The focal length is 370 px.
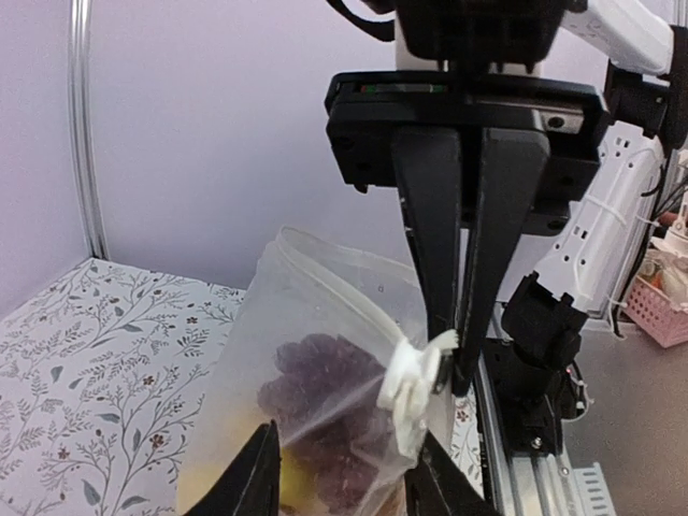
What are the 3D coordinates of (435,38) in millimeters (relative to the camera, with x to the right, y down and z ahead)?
(23, -53, 78)

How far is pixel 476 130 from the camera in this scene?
102mm

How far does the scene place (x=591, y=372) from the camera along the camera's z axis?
42.7 centimetres

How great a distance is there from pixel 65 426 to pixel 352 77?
423 mm

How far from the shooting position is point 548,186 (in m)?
0.126

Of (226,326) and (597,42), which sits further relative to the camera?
(226,326)

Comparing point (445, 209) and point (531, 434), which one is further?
point (531, 434)

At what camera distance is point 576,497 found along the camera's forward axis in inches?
10.11

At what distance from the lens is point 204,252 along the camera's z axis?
0.630 m

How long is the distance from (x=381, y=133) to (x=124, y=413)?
15.27 inches

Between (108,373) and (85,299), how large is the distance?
197mm

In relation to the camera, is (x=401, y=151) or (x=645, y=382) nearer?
(x=401, y=151)

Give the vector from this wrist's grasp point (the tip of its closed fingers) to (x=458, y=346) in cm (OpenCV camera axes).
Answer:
(3.3, -2.5, 0.5)

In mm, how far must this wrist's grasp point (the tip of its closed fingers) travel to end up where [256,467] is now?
31

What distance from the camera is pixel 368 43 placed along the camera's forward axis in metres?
0.457

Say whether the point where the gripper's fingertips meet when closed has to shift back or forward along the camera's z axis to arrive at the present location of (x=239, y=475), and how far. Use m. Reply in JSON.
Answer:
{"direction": "back", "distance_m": 0.028}

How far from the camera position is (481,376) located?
0.422m

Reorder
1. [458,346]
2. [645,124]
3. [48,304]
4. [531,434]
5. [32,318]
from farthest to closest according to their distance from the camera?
[48,304], [32,318], [531,434], [645,124], [458,346]

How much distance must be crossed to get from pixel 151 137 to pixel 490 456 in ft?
2.233

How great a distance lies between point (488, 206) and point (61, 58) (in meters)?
0.751

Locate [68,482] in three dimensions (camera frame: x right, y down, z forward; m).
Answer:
(-0.257, 0.216, 0.232)

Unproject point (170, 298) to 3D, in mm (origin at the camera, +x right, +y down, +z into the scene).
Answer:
(-267, 70, 530)

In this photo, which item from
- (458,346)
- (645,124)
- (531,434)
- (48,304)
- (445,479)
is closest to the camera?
(445,479)

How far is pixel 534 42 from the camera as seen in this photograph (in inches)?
2.66

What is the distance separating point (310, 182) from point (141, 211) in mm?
336

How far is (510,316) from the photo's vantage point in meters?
0.356

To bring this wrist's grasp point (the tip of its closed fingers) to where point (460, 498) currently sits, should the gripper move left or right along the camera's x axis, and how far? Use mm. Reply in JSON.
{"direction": "right", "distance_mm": 23}
